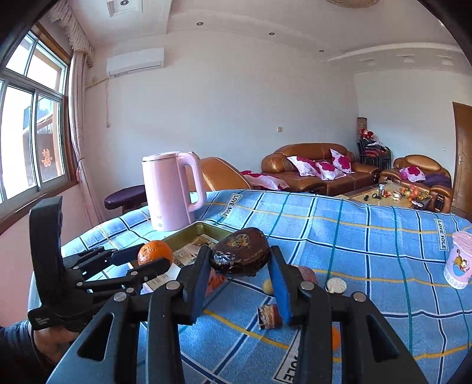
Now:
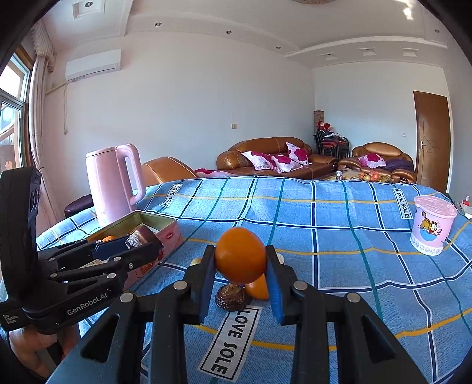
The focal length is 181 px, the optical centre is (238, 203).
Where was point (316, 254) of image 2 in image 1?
[368, 280]
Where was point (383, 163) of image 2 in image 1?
[423, 177]
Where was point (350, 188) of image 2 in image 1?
[399, 216]
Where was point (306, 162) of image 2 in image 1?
[349, 170]
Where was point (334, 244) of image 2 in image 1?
[383, 271]
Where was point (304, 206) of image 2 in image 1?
[359, 230]
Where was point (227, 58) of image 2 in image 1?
[272, 60]
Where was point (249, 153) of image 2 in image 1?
[295, 158]
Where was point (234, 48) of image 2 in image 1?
[279, 50]
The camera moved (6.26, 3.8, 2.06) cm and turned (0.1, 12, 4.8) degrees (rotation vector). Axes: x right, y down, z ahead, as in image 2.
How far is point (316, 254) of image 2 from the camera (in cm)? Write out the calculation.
In image 1: (368, 280)
Lens distortion: too large to triangulate
Depth by eye ≈ 25.4 cm
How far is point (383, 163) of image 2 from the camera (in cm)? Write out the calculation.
In image 1: (423, 177)
Lens distortion: too large to triangulate
Depth by eye ≈ 235.3 cm
